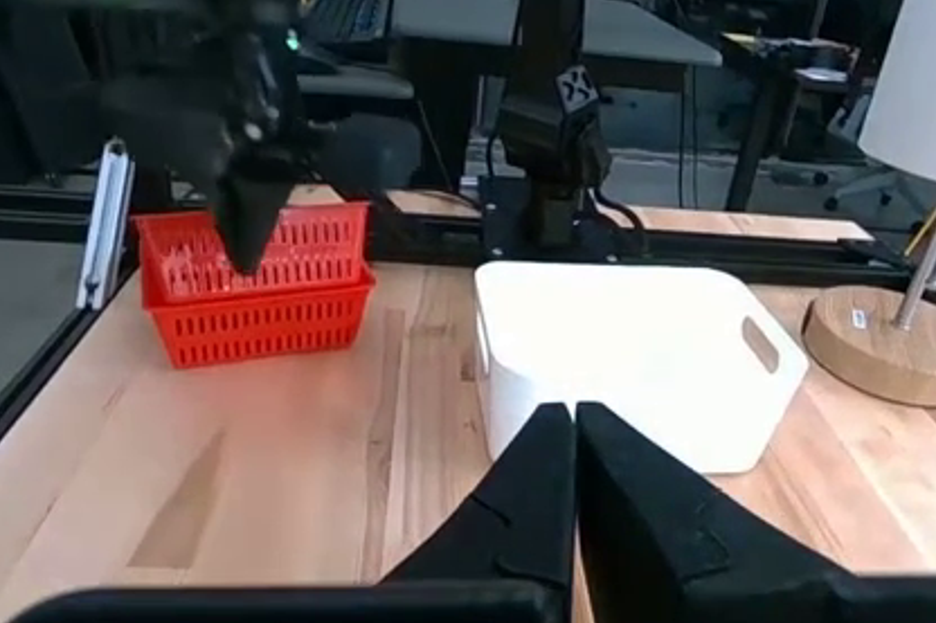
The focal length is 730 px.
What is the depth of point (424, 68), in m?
1.033
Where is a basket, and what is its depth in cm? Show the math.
Location: (253, 318)
Edge pixels: (144, 294), (373, 276)
Size in pixels = √((373 - 144)² + (294 - 276)²) = 230 px
Physical size ≈ 15.8 cm
Depth = focal length × physical size / size in pixels = 730 × 15.8 / 230 = 50.1 cm
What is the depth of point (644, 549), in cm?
6.9
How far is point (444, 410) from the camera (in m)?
0.497
